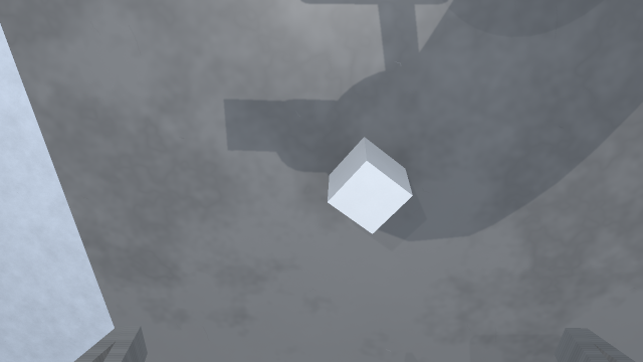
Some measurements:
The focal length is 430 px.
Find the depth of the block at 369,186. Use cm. About 25.0 centimetres.
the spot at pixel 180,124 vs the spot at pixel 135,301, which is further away The spot at pixel 135,301.
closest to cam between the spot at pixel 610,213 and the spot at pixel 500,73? The spot at pixel 500,73.
